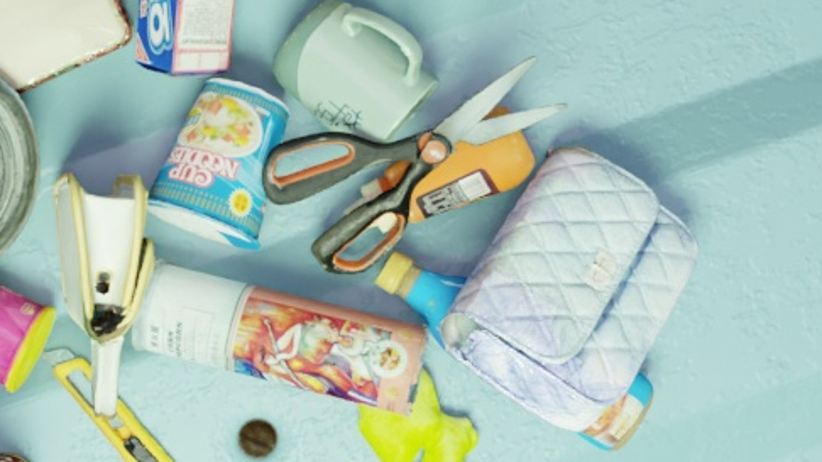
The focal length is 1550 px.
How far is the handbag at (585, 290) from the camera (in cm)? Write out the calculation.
Edges: (644, 182), (506, 397)
True span across the line of sight ≈ 18.5 cm
Apparent span = √((644 - 506)² + (397 - 182)²) = 255 px
Distance from the camera = focal length · true span / apparent span = 1550 · 18.5 / 255 = 112.5 cm
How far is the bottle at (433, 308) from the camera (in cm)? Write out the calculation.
Edges: (375, 278), (645, 417)
True span across the line of sight ≈ 22.8 cm
Apparent span = √((645 - 375)² + (417 - 278)²) = 304 px
Distance from the camera = focal length · true span / apparent span = 1550 · 22.8 / 304 = 116.2 cm
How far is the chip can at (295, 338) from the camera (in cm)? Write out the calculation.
Edges: (141, 302), (421, 372)
True span across the line of sight ≈ 21.6 cm
Apparent span = √((421 - 141)² + (372 - 302)²) = 289 px
Distance from the camera = focal length · true span / apparent span = 1550 · 21.6 / 289 = 115.8 cm
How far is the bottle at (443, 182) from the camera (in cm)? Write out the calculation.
Edges: (363, 197), (529, 142)
True span across the line of sight ≈ 13.4 cm
Apparent span = √((529 - 363)² + (197 - 142)²) = 175 px
Distance from the camera = focal length · true span / apparent span = 1550 · 13.4 / 175 = 118.7 cm
